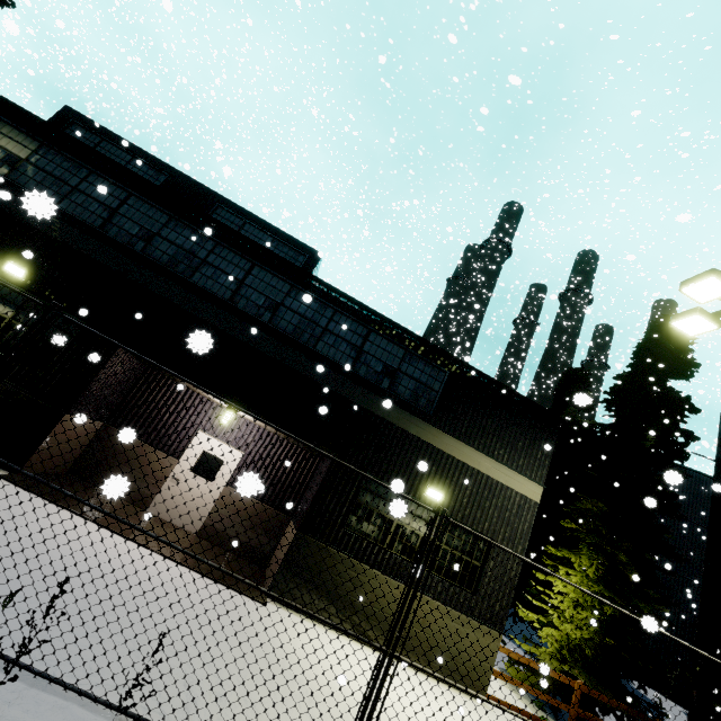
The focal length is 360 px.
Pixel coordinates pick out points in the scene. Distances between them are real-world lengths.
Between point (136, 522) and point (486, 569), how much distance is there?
8963 mm

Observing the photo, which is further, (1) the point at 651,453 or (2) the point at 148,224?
(1) the point at 651,453

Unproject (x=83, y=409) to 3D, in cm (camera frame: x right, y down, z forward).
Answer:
(-683, 121, 890)

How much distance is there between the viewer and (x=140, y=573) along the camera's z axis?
252 inches

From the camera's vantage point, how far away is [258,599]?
7848 mm

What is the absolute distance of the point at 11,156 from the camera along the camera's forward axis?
9672 mm

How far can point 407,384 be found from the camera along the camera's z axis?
1063cm

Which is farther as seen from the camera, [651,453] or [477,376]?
[651,453]

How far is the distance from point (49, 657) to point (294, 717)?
3.04m

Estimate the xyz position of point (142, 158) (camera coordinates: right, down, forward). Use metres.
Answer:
(-8.22, -7.63, 13.60)

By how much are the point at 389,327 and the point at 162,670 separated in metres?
8.65

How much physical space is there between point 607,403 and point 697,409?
3.80m

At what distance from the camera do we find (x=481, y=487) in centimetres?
1020

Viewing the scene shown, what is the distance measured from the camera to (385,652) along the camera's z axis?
13.2 ft

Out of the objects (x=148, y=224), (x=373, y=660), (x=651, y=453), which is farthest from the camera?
(x=651, y=453)

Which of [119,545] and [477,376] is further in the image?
[477,376]

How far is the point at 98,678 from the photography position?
3.75 m

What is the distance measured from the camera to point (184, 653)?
4.86 meters

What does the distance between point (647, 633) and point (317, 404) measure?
12.4m

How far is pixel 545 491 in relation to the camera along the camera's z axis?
65.1 ft

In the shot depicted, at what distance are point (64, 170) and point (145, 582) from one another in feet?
35.2

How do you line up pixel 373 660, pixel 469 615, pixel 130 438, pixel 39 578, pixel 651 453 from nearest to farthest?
pixel 130 438
pixel 39 578
pixel 373 660
pixel 469 615
pixel 651 453

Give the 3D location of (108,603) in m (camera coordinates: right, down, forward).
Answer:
(-3.56, 3.44, 5.10)
